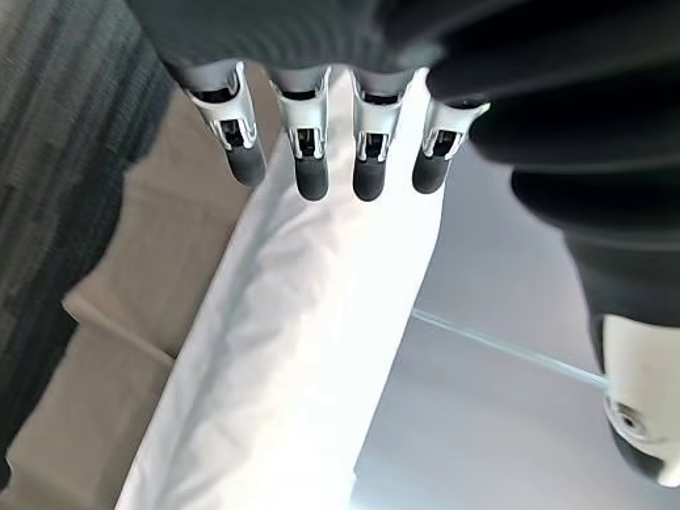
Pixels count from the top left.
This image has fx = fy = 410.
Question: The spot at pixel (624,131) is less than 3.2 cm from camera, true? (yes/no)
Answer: No

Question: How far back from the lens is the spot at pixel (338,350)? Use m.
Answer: Estimated at 0.538 m.

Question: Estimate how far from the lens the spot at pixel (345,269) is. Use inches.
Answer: The depth is 20.4 in.

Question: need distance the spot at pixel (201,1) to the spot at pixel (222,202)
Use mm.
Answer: I get 483 mm.

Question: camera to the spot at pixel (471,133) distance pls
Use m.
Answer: 0.084 m or so.

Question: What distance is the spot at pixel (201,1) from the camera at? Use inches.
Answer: The spot at pixel (201,1) sits about 2.7 in away.

